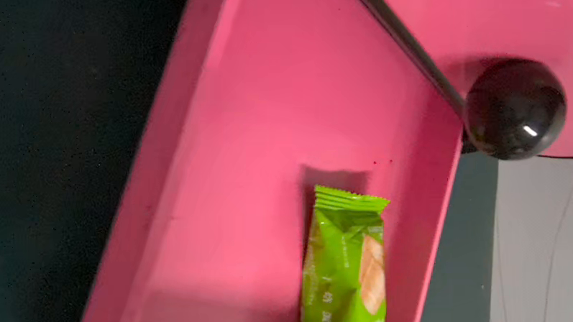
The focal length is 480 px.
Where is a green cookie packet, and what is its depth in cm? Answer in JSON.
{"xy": [342, 271], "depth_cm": 20.0}
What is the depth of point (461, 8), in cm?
13.2
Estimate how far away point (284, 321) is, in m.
0.208
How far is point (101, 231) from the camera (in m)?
0.149
